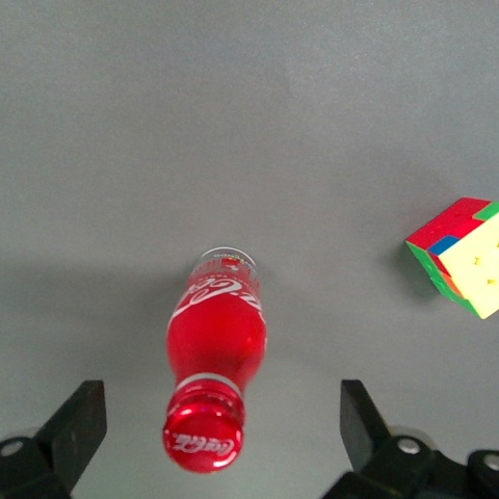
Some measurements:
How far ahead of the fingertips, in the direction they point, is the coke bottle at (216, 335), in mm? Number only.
25

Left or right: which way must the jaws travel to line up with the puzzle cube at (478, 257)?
right

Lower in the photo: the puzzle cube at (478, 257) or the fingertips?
The fingertips

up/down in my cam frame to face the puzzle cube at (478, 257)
up

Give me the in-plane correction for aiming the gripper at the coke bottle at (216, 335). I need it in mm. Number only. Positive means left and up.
[+2, +12]

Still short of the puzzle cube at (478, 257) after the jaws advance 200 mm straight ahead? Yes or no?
No

